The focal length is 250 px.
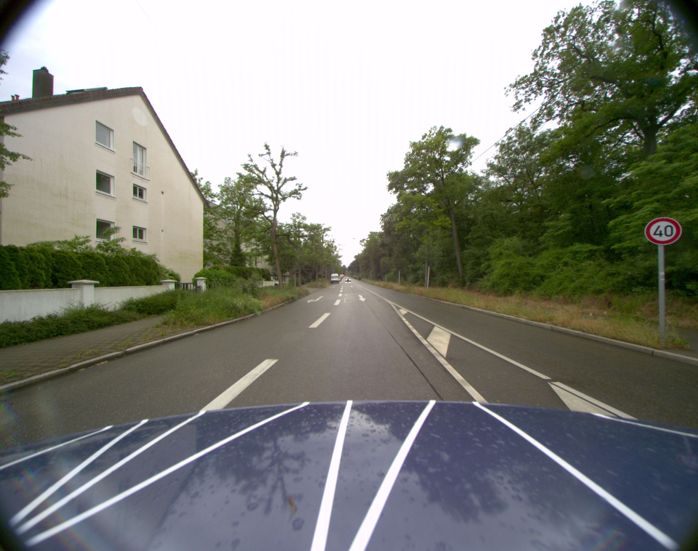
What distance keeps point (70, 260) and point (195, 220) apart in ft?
44.6

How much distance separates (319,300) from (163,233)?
12.1 m

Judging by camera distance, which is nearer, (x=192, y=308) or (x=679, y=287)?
(x=192, y=308)

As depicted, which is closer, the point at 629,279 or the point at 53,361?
the point at 53,361

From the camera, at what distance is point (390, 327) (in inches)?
310

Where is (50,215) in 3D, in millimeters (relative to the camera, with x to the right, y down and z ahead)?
(-13955, -2931, 11391)

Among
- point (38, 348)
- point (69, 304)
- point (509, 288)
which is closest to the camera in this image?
point (38, 348)

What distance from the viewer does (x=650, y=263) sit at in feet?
32.3

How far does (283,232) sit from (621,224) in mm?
20240

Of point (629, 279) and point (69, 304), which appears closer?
point (69, 304)

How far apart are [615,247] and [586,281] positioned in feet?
6.62

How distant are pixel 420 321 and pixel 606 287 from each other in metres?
9.97

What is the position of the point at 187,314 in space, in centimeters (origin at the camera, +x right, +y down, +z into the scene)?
(-523, 117, 786)

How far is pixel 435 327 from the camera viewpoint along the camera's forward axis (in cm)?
810

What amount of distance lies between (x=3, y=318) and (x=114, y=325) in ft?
7.25

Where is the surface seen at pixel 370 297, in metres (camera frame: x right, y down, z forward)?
(1.49, 1.47, 18.39)

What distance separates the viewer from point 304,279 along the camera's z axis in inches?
1859

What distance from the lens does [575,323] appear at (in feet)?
23.6

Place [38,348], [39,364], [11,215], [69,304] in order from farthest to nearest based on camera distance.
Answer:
[11,215] > [69,304] > [38,348] > [39,364]

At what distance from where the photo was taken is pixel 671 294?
371 inches

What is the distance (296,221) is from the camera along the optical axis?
705 inches

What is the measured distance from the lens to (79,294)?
25.7 feet

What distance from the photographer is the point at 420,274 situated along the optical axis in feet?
142
